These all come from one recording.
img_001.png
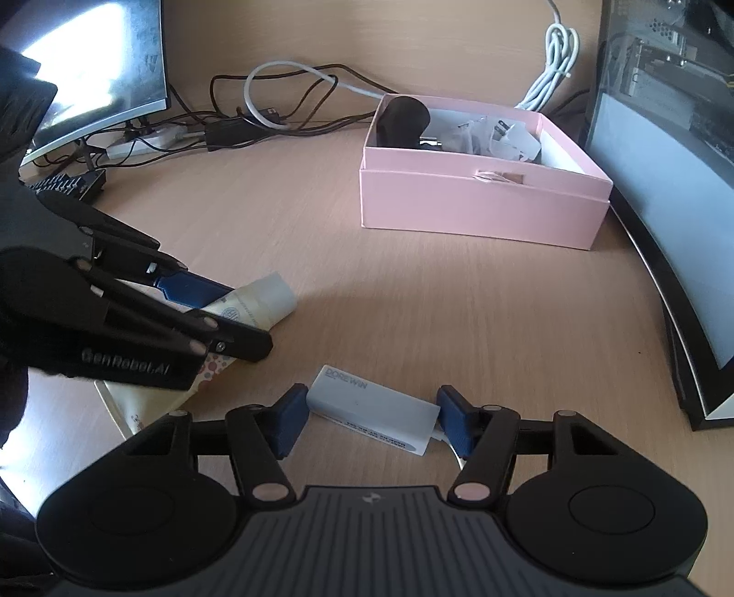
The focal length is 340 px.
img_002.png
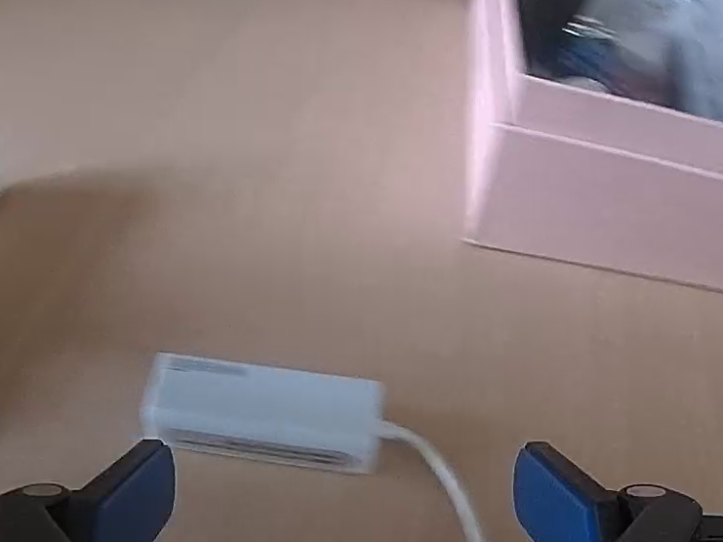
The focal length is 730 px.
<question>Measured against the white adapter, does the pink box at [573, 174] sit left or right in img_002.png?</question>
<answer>right</answer>
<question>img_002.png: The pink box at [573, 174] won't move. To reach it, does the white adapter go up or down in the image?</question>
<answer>up</answer>
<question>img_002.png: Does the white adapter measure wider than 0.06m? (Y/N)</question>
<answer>N</answer>
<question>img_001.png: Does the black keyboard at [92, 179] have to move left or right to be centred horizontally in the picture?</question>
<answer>right</answer>
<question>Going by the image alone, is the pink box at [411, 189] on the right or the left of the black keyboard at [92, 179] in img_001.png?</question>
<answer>right</answer>
